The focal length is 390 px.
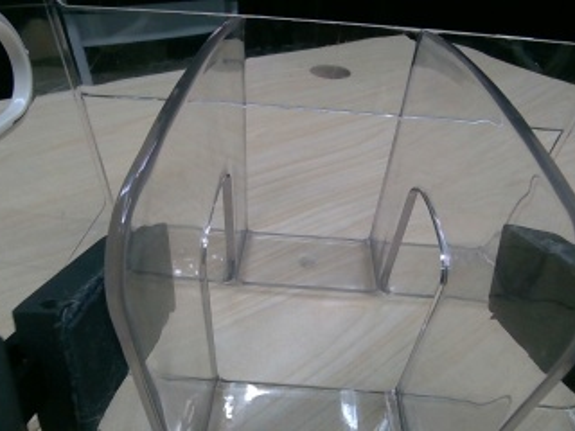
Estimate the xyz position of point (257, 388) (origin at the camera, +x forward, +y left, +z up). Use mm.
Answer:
(172, 13, -76)

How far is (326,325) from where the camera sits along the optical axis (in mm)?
197

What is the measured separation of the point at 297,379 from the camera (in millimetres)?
175

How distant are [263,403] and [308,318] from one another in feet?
0.156

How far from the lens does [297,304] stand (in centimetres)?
20.6

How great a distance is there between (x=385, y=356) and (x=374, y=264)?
0.190ft

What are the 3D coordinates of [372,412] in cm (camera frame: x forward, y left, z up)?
(16.5, -3.6, -8.4)

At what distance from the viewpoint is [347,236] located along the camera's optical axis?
247mm

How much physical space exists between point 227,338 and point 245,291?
29mm

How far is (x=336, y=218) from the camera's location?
0.260 m

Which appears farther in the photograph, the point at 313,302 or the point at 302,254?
the point at 302,254

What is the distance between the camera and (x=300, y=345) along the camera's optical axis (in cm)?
18.8

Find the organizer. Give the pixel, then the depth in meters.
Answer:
(320, 270), 0.225 meters

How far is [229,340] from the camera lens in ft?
0.621

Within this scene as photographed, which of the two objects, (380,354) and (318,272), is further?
(318,272)

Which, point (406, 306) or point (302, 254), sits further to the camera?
point (302, 254)

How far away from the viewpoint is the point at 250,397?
16.9 centimetres
